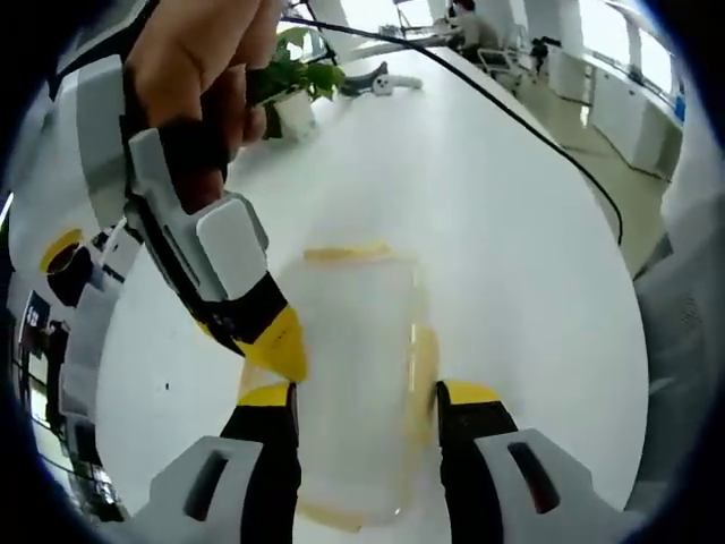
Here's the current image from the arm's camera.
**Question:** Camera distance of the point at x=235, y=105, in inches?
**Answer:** 2.6

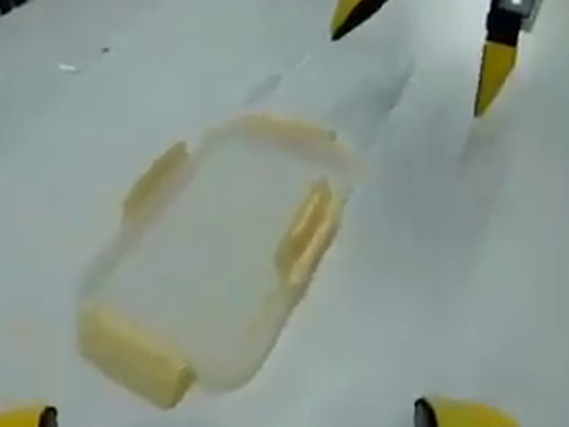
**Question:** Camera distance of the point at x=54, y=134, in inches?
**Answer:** 12.4

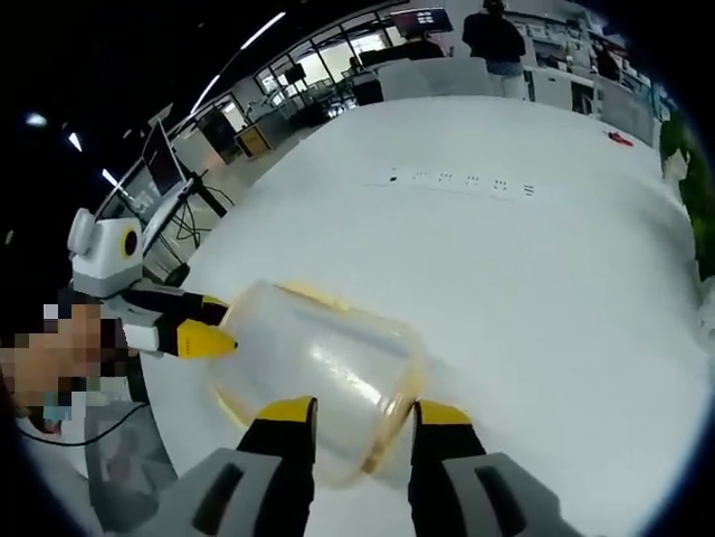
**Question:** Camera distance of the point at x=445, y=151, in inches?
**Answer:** 13.8

